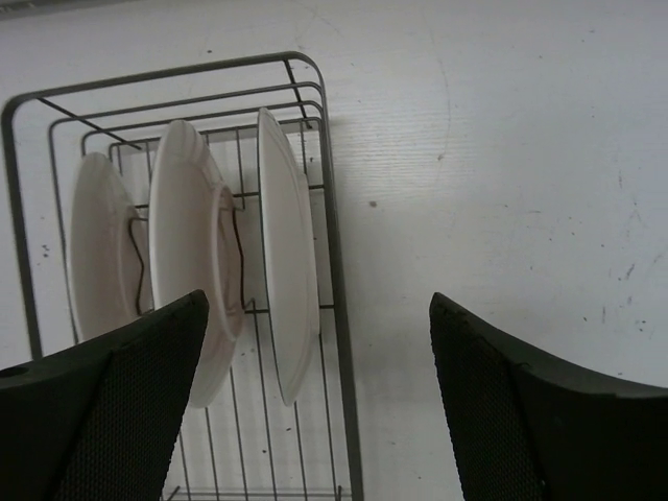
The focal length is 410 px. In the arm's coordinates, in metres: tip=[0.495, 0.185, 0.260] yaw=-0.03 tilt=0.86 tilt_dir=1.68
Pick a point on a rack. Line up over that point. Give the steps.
Rack: pixel (246, 448)
Where the gripper would land: (368, 264)
Gap right in the image: about -0.123 m
Gap up in the image: about -0.194 m
Image right, in the arm's axes = (cos(yaw), sin(yaw)) = (cos(-0.03), sin(-0.03)) = (1.000, -0.030)
Image up, in the arm's axes = (-sin(yaw), cos(yaw)) = (0.030, 1.000)
Move = gap right * image right + gap up * image up = -0.123 * (1.000, -0.030) + (-0.194) * (0.030, 1.000) = (-0.129, -0.190) m
Goal = tip + move = (0.495, 0.185) + (-0.129, -0.190) = (0.366, -0.005) m
Length of the move = sqrt((-0.129)^2 + (-0.190)^2) = 0.230 m
Lined up before the move (within 0.02 m)? 0.230 >= 0.02, so no
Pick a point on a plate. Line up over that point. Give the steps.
Plate: pixel (284, 204)
Where the gripper would land: (368, 264)
Gap right in the image: about -0.030 m
Gap up in the image: about 0.041 m
Image right, in the arm's axes = (cos(yaw), sin(yaw)) = (cos(-0.03), sin(-0.03)) = (1.000, -0.030)
Image up, in the arm's axes = (-sin(yaw), cos(yaw)) = (0.030, 1.000)
Move = gap right * image right + gap up * image up = -0.030 * (1.000, -0.030) + 0.041 * (0.030, 1.000) = (-0.029, 0.042) m
Goal = tip + move = (0.495, 0.185) + (-0.029, 0.042) = (0.466, 0.227) m
Length of the move = sqrt((-0.029)^2 + 0.042^2) = 0.051 m
Lined up before the move (within 0.02 m)? 0.051 >= 0.02, so no
